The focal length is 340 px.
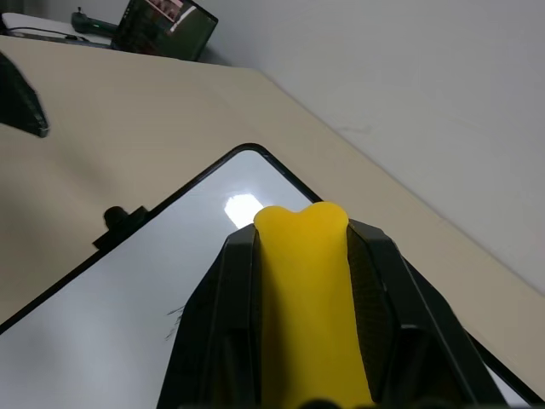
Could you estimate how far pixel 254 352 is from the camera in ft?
0.205

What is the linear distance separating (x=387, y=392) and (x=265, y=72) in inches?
29.81

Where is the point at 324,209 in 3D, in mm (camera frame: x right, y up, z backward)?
(17, -1, -101)

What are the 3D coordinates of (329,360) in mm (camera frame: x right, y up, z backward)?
(15, -38, -82)

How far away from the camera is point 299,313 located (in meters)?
0.088

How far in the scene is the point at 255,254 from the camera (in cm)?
8.6

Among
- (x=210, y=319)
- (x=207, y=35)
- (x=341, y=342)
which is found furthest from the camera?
(x=207, y=35)

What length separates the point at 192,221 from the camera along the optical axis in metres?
0.183

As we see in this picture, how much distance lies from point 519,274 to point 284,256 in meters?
0.587

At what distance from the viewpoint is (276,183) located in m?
0.184

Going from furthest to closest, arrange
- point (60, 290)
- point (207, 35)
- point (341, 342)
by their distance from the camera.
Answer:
point (207, 35) > point (60, 290) > point (341, 342)

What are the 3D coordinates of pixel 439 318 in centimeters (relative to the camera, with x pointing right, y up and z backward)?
(3.2, -2.2, -6.3)

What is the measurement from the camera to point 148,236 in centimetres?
18.2

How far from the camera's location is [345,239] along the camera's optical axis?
9.6 centimetres

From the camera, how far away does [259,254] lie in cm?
9.2

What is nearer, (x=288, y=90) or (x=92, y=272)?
(x=92, y=272)

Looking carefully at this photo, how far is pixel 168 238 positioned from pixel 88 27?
877 millimetres

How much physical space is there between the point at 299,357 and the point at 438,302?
0.121 feet

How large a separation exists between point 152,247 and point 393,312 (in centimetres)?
14.4

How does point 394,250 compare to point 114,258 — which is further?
point 114,258

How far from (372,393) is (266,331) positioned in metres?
0.029

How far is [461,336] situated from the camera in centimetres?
6.1

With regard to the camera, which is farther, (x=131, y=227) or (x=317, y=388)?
(x=131, y=227)
